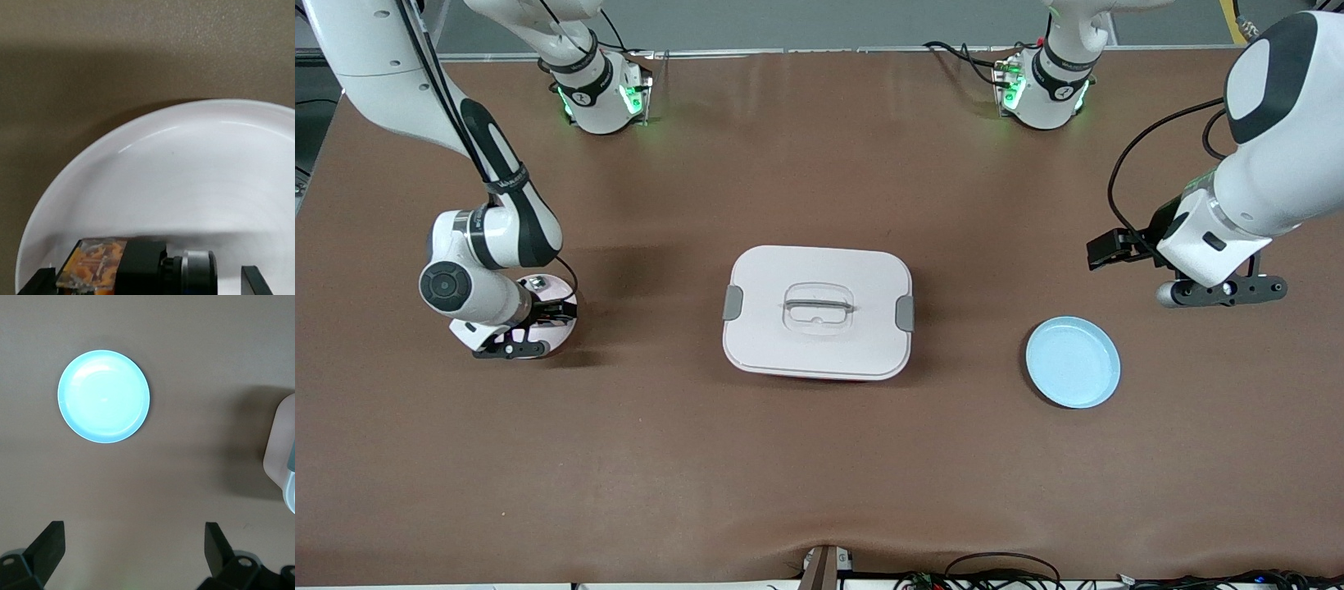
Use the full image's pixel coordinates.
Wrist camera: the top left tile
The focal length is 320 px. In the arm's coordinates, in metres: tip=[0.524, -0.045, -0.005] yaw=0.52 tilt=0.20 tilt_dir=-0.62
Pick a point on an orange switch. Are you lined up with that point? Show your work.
Orange switch: pixel (136, 286)
Where the gripper would land: (148, 272)
Error right in the image ≈ -0.005 m
Error up in the image ≈ 0.019 m, ignoring height (the point only appears below the landing spot because of the viewpoint)
Image right, in the arm's axes = (cos(yaw), sin(yaw)) = (cos(0.52), sin(0.52)) = (0.868, 0.497)
Image up, in the arm's axes = (-sin(yaw), cos(yaw)) = (-0.497, 0.868)
Move = error right × image right + error up × image up = -0.005 × (0.868, 0.497) + 0.019 × (-0.497, 0.868) = (-0.014, 0.014) m
Target = tip + move = (0.524, -0.045) + (-0.014, 0.014) = (0.510, -0.031) m
Length of the move = √((-0.014)² + 0.014²) = 0.01980 m
Lined up (within 0.02 m)? 0.01980 < 0.02, so yes
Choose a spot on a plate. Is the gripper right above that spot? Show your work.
Plate: pixel (273, 182)
Where the gripper would land: (148, 272)
Error right in the image ≈ 0.062 m
Error up in the image ≈ 0.048 m
Image right, in the arm's axes = (cos(yaw), sin(yaw)) = (cos(0.52), sin(0.52)) = (0.868, 0.497)
Image up, in the arm's axes = (-sin(yaw), cos(yaw)) = (-0.497, 0.868)
Move = error right × image right + error up × image up = 0.062 × (0.868, 0.497) + 0.048 × (-0.497, 0.868) = (0.030, 0.072) m
Target = tip + move = (0.524, -0.045) + (0.030, 0.072) = (0.554, 0.027) m
Length of the move = √(0.030² + 0.072²) = 0.078 m
Lined up (within 0.02 m)? 0.078 ≥ 0.02, so no
